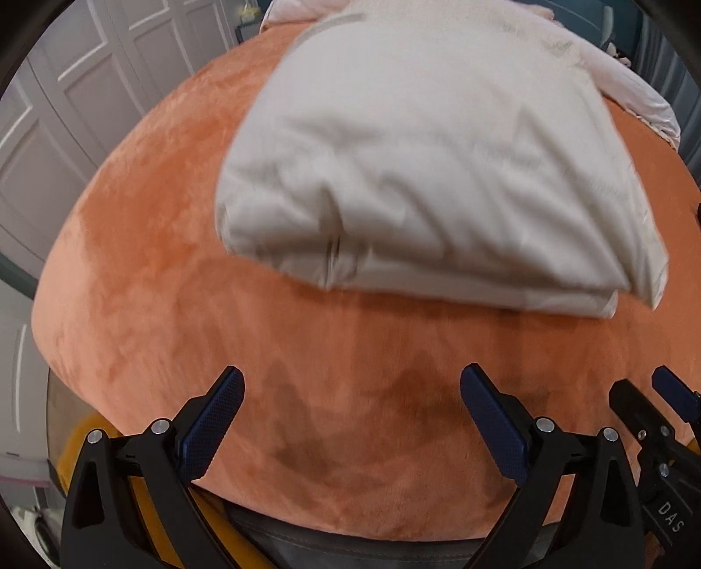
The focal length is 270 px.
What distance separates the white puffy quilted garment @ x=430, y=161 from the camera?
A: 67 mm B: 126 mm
A: 67 mm
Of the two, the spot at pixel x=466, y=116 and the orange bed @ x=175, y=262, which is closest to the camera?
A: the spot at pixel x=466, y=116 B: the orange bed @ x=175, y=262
A: the spot at pixel x=466, y=116
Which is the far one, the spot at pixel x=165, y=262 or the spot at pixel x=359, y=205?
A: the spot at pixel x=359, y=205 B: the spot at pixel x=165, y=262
B: the spot at pixel x=165, y=262
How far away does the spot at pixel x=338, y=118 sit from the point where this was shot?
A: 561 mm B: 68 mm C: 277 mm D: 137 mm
B: 68 mm
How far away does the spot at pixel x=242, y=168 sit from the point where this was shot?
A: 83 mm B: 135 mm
A: 83 mm
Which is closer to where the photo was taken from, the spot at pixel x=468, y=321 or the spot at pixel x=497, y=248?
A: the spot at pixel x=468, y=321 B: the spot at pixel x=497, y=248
B: the spot at pixel x=497, y=248
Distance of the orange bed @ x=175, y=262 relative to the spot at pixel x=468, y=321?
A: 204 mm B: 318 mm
A: 204 mm
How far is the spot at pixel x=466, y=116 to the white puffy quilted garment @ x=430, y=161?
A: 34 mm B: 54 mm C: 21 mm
C: 21 mm
